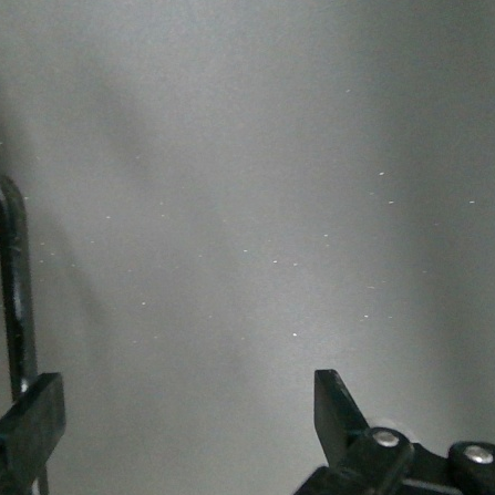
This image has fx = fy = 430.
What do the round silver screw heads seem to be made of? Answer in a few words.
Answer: Shiny metal
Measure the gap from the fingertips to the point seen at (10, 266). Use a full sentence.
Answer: Right now, the point seen at (10, 266) is 8.3 centimetres from the gripper tips.
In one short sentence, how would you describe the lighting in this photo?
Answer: The lighting is dim and uneven, with a brighter area toward the middle and darker patches at the sides.
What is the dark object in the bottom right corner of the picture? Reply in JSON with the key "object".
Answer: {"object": "black gripper part with silver screws"}
